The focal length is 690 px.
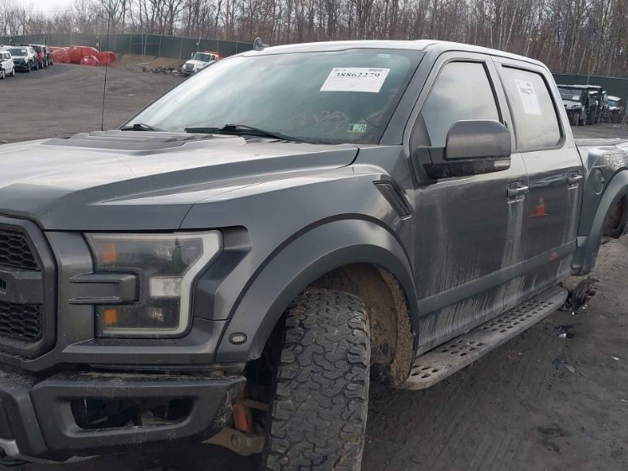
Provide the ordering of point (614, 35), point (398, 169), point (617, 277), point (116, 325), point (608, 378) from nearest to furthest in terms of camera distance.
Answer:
point (116, 325)
point (398, 169)
point (608, 378)
point (617, 277)
point (614, 35)

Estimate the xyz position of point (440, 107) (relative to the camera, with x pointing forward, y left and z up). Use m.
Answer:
(3.32, -0.61, 0.62)

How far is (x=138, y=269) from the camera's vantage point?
2.02 metres

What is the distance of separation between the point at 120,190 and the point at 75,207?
162mm

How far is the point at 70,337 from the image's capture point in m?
2.01

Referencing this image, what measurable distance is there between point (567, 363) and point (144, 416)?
3199mm

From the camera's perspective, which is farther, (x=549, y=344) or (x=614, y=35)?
(x=614, y=35)

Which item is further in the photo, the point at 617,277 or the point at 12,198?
the point at 617,277

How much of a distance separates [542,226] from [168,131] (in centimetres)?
223

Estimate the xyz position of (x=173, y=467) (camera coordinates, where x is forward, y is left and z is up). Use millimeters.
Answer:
(2978, 615, -1012)

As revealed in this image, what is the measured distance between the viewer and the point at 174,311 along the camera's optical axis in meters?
2.06

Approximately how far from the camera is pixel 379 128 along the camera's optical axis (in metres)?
3.02

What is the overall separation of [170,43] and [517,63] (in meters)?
62.4

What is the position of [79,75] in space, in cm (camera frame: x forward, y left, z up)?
(4139, 1443, 982)

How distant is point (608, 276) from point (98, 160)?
5604 millimetres

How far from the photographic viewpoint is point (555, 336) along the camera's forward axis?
4.99 meters

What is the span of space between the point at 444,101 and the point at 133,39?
215 ft

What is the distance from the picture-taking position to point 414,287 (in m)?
2.91

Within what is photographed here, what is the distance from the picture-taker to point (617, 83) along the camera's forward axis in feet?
146

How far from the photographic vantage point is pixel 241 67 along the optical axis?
388cm

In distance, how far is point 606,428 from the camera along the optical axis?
364 centimetres

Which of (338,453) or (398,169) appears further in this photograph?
(398,169)

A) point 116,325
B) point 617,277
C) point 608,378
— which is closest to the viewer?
point 116,325
